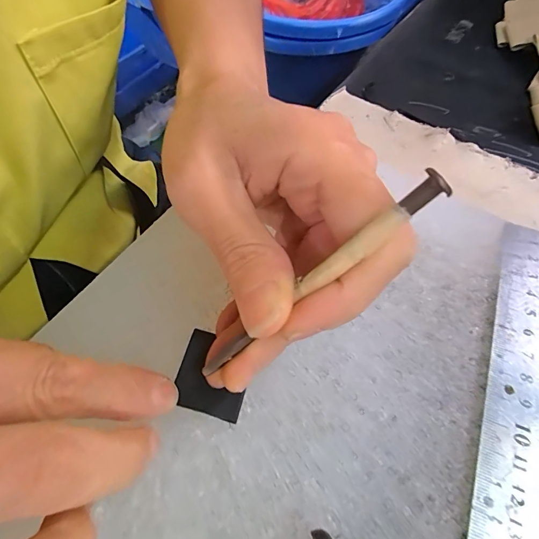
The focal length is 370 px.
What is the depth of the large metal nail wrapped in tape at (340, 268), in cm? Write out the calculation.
Opposite edges: (204, 364), (447, 181)
Actual size: about 8.6 cm
Size in the image = sqrt((447 - 204)^2 + (364 - 181)^2) = 304 px
Distance = focal length * actual size / size in the image = 370 * 8.6 / 304 = 10.5 cm
